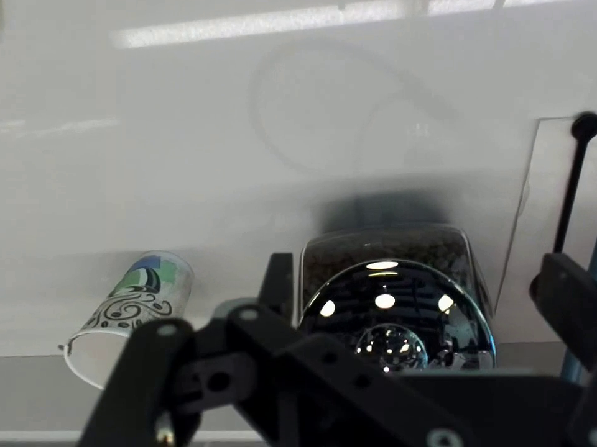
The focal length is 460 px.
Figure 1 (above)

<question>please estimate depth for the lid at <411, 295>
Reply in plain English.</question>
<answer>Looks like 286 mm.</answer>
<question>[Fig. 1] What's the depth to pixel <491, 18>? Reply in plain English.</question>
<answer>299 mm.</answer>
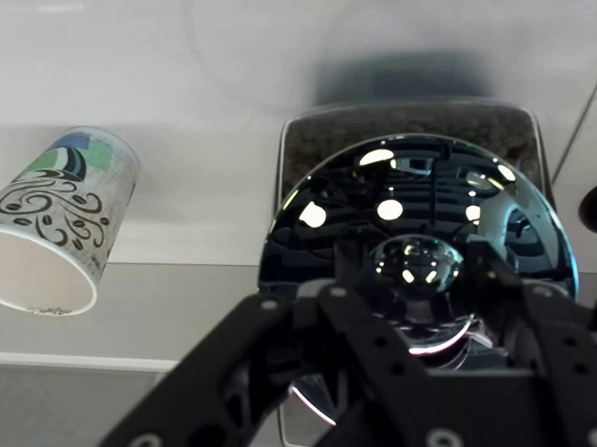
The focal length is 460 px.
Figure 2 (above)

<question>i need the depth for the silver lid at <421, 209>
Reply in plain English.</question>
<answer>Roughly 174 mm.</answer>
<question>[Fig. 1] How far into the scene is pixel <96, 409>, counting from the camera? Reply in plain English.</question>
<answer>It's roughly 87 mm from the lens.</answer>
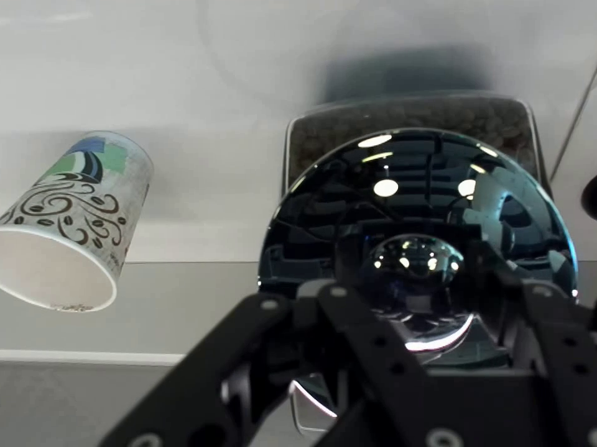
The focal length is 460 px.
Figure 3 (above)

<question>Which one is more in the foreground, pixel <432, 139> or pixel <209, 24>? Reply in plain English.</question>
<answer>It looks like pixel <432, 139> is nearer.</answer>
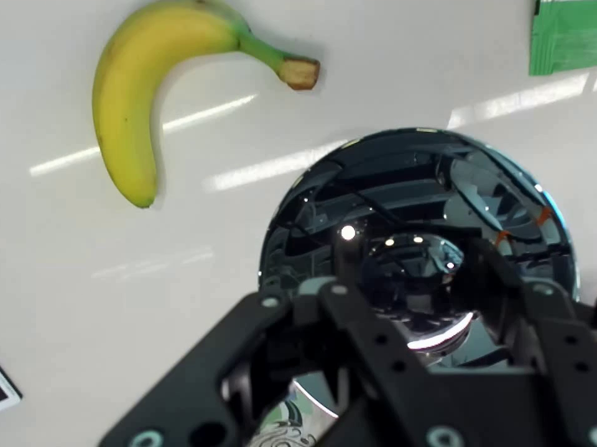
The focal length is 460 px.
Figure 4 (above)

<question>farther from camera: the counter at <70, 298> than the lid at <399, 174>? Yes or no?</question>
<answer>yes</answer>
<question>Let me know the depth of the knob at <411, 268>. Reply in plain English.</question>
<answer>About 176 mm from the camera.</answer>
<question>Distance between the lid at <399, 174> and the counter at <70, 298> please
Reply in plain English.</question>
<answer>Best guess: 402 mm.</answer>
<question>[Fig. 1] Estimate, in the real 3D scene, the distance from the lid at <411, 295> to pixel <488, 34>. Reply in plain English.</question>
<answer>I get 186 mm.</answer>
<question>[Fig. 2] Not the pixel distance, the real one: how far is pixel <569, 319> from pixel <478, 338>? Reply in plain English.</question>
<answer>Around 60 mm.</answer>
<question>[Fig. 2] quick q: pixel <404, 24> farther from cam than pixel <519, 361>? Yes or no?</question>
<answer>yes</answer>
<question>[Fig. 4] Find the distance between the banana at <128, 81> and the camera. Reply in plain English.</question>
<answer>Approximately 332 mm.</answer>
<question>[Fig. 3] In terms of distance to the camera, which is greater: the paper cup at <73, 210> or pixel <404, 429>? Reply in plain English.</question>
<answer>The paper cup at <73, 210>, by depth.</answer>
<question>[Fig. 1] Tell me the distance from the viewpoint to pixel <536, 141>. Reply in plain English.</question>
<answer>Close to 345 mm.</answer>
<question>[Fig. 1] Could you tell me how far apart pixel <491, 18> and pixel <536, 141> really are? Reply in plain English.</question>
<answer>Best guess: 103 mm.</answer>
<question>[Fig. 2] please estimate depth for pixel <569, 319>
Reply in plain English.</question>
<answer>The camera is 105 mm from pixel <569, 319>.</answer>
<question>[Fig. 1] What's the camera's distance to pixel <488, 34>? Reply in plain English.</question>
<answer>I'd estimate 305 mm.</answer>
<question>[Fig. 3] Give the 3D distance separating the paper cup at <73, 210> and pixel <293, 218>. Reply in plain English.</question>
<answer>My estimate is 172 mm.</answer>
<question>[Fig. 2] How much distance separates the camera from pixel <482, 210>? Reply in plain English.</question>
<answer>Its depth is about 171 mm.</answer>
